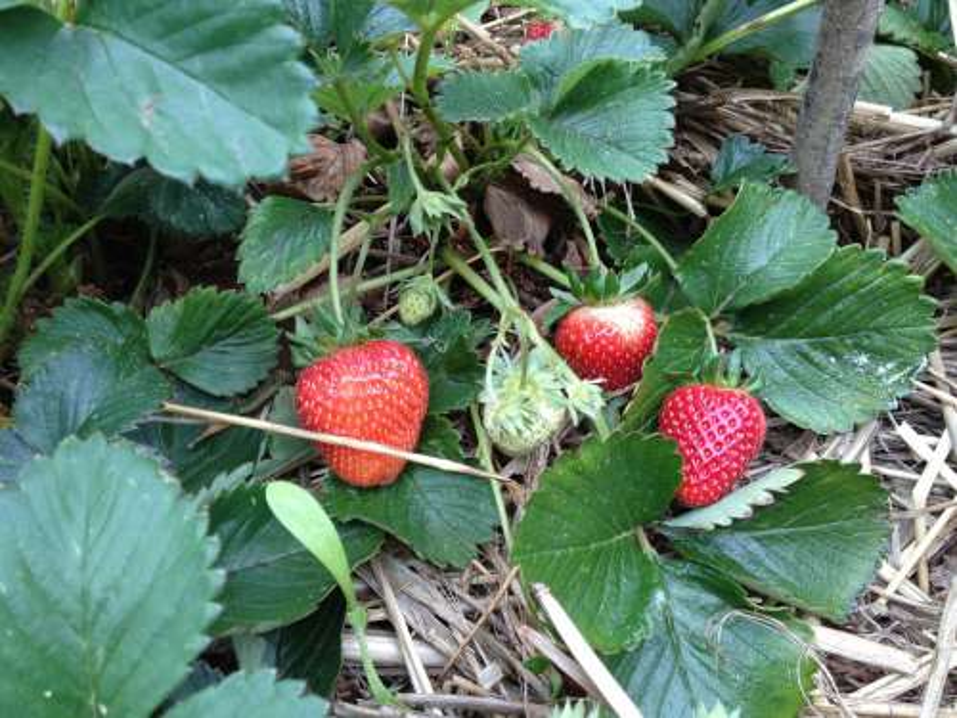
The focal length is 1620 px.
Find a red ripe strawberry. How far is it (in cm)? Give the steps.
Position in the image: (366, 406)
Edge pixels: (358, 485), (372, 341)
Size in pixels = sqrt((372 - 358)^2 + (485 - 341)^2) = 145 px
Actual size: about 3.8 cm
Depth = focal length * actual size / size in pixels = 1620 * 3.8 / 145 = 42.5 cm
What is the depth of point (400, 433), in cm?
43.4
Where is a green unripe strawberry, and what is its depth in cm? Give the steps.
Position in the image: (523, 403)
Edge pixels: (517, 454), (533, 351)
Size in pixels = sqrt((533 - 517)^2 + (454 - 351)^2) = 104 px
Actual size: about 2.8 cm
Depth = focal length * actual size / size in pixels = 1620 * 2.8 / 104 = 43.6 cm
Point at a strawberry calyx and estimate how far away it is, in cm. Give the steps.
Position in the image: (598, 290)
Edge pixels: (550, 311), (649, 272)
Size in pixels = sqrt((649 - 550)^2 + (311 - 272)^2) = 106 px
Actual size: about 3.0 cm
Depth = focal length * actual size / size in pixels = 1620 * 3.0 / 106 = 45.8 cm
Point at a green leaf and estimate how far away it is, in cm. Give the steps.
Position in the image: (804, 540)
Edge pixels: (688, 556), (887, 521)
Size in pixels = sqrt((887 - 688)^2 + (556 - 521)^2) = 202 px
Actual size: about 5.3 cm
Depth = focal length * actual size / size in pixels = 1620 * 5.3 / 202 = 42.5 cm
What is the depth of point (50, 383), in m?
0.428
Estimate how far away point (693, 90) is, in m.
0.570
